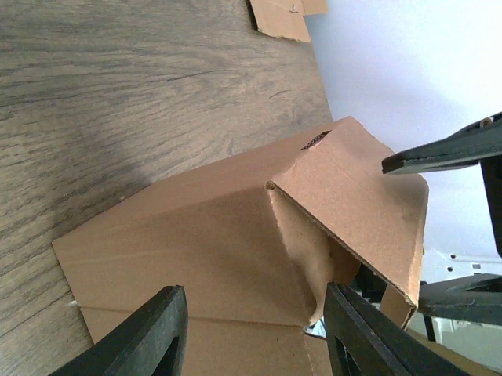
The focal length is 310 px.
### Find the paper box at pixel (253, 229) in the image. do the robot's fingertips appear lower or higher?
Lower.

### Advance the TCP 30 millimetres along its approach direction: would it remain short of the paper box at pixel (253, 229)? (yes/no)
No.

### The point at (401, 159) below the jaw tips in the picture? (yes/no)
No.

